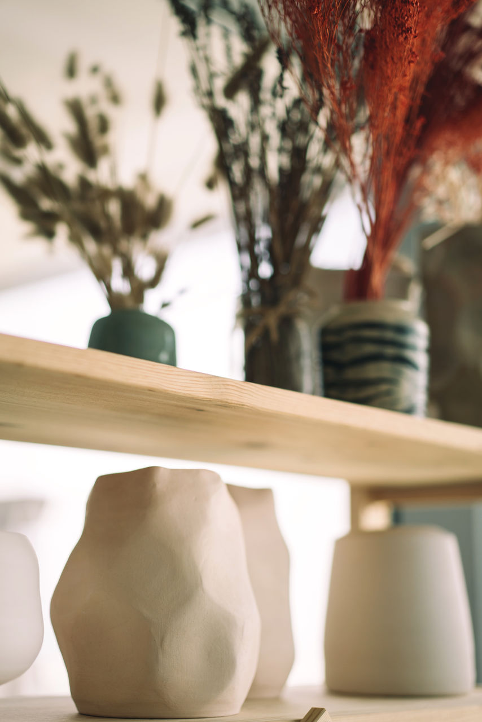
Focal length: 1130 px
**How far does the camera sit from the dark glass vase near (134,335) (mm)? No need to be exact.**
1009 millimetres

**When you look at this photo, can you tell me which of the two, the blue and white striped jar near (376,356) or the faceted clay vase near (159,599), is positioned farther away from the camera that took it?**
The blue and white striped jar

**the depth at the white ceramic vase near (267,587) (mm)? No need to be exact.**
1110 millimetres

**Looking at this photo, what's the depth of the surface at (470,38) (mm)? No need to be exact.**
1276 millimetres

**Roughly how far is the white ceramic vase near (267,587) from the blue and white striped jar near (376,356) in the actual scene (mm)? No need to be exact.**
259 millimetres

